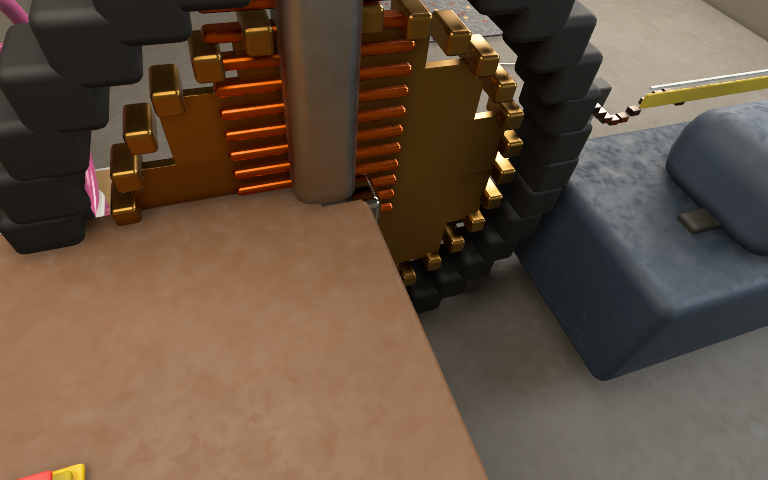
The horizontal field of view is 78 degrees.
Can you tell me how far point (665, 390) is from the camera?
169.7 centimetres

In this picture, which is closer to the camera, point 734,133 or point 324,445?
point 324,445

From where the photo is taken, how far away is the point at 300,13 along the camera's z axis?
0.723 m

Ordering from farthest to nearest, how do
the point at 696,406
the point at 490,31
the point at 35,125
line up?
the point at 490,31 > the point at 696,406 > the point at 35,125

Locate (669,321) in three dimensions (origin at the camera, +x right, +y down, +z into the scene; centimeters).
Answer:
(71.7, 20.5, 119.1)

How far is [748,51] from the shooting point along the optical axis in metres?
3.444

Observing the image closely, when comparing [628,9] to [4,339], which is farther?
[628,9]

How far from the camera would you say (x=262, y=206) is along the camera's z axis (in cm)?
103.1

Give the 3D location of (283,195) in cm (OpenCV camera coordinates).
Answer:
(-22.4, -9.9, 105.7)

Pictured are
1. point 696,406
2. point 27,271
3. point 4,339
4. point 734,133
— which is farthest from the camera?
point 696,406

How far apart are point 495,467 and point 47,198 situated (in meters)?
1.388

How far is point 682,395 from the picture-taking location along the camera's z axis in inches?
66.53

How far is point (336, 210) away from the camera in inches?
40.96

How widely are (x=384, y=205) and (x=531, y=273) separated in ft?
2.387

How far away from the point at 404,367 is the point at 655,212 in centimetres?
98.6

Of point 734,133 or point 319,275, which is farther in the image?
point 734,133

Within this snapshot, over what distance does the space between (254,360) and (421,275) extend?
0.883 metres

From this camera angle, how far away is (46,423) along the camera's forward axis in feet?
2.349

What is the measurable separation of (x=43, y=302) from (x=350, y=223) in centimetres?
58.1

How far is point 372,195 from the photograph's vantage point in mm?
1079

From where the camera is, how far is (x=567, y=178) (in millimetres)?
1311

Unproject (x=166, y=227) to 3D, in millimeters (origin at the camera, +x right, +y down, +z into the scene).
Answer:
(-446, -26, 973)

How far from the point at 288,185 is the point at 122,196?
0.334 metres
